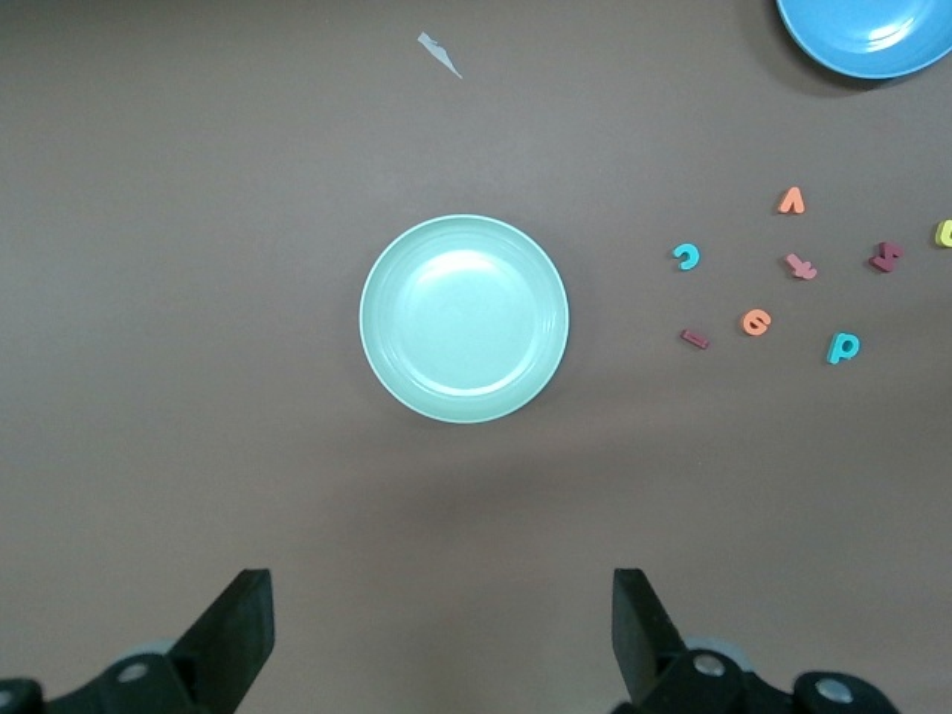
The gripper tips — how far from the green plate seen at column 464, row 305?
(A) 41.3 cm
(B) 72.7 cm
(A)
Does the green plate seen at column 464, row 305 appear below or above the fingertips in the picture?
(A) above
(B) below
(A)
